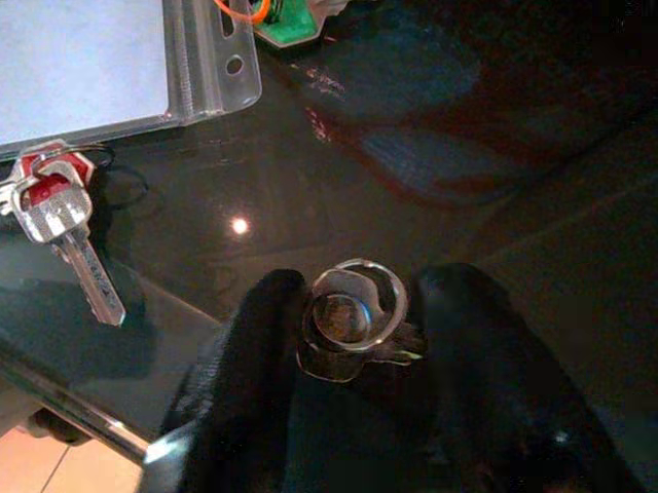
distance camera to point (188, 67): 12.0 cm
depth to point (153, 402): 10.6 cm
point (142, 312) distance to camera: 11.4 cm
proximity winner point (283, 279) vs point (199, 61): Point (283, 279)
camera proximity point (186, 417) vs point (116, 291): Point (186, 417)
